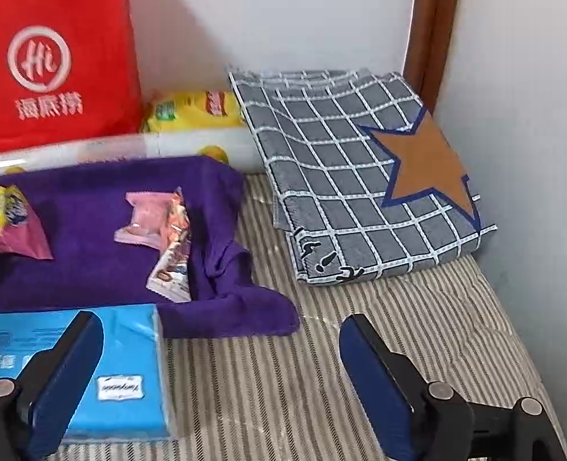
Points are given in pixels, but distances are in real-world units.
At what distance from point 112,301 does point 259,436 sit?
16.2 centimetres

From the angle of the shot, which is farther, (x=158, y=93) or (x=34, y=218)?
(x=158, y=93)

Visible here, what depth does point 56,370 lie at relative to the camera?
2.65 inches

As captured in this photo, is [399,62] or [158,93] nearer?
[158,93]

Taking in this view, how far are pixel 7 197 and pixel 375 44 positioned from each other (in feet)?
1.900

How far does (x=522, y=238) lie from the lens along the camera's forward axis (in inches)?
16.36

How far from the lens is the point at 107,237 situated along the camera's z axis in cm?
31.6

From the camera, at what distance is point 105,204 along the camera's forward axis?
347 mm

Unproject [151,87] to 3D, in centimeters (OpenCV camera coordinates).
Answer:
(-19.6, -22.1, 48.2)

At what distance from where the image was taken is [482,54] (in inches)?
16.84

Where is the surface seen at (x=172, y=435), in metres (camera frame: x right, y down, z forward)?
(-0.063, 0.128, 0.184)

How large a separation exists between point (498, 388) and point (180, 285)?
0.998ft

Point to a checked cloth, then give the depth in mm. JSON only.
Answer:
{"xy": [358, 177], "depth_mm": 390}

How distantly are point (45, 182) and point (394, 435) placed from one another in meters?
0.417

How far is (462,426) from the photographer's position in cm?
6.3

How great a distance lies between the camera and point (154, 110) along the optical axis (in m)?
0.434

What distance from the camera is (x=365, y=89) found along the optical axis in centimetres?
46.8

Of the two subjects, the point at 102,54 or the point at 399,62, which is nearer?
the point at 102,54
